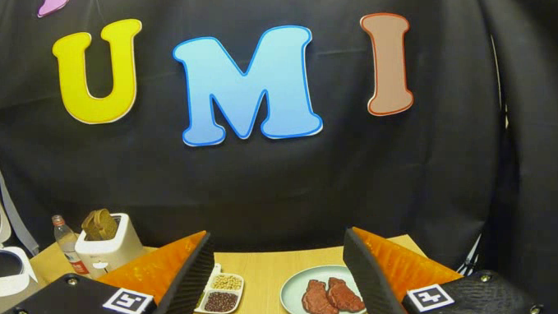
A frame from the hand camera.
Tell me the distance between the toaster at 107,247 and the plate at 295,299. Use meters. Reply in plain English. About 0.381 metres, straight-line.
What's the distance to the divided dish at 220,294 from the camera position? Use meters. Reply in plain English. 0.465 metres, roughly.
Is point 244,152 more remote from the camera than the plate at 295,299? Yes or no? yes
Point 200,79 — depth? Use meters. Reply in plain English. The depth is 0.568 metres.
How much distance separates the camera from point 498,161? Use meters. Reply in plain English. The depth is 0.573 metres.
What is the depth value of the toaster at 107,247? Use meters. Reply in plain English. It's 0.417 metres away.
